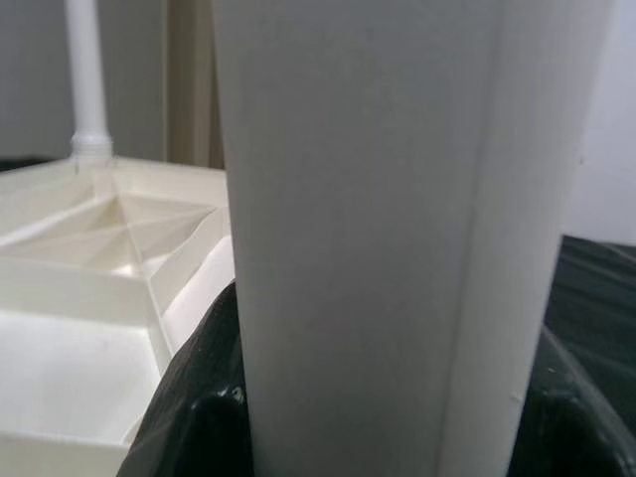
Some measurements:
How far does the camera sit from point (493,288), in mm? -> 55 millimeters.
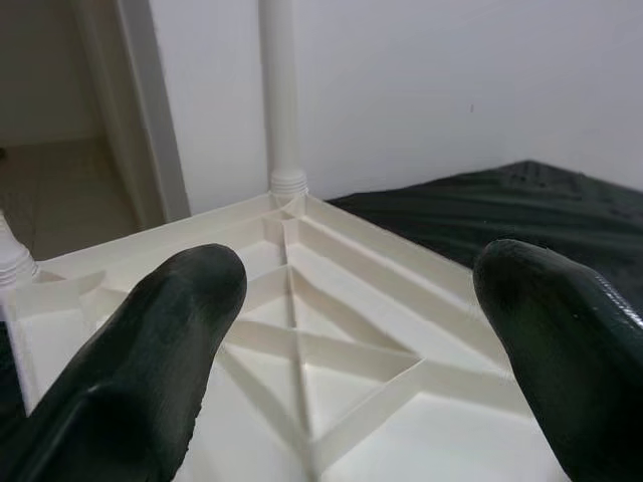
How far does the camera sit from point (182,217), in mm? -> 547 millimeters.
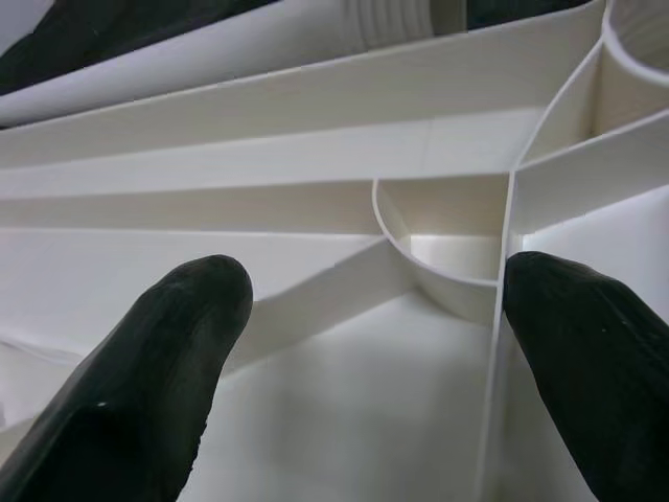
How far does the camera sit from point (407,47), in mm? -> 160 millimeters.
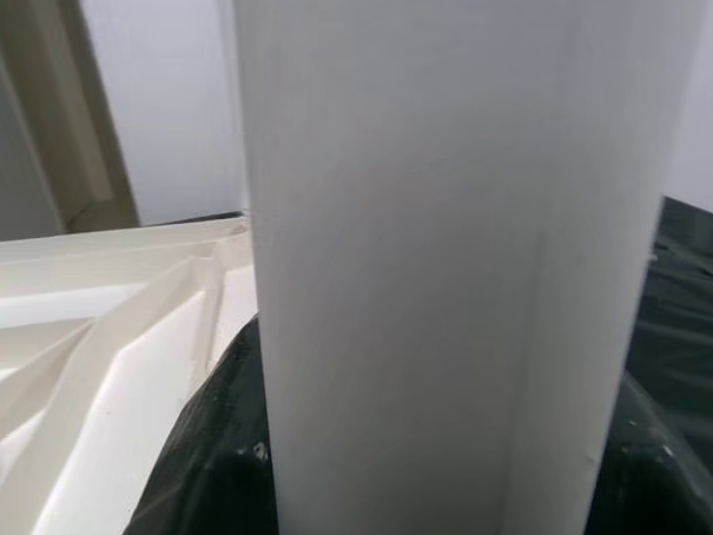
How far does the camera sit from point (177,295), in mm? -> 390 millimeters.
